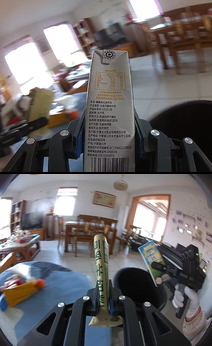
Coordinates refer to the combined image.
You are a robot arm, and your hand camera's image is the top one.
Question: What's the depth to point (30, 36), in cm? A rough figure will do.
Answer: 335 cm

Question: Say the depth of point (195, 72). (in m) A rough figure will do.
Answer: 1.54 m

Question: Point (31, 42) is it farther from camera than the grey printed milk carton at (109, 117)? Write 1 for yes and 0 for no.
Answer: 1

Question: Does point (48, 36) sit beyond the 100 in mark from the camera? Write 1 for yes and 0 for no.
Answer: 1

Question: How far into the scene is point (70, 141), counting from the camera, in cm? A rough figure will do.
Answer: 8 cm

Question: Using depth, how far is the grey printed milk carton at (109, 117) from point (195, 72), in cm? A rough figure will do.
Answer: 211 cm

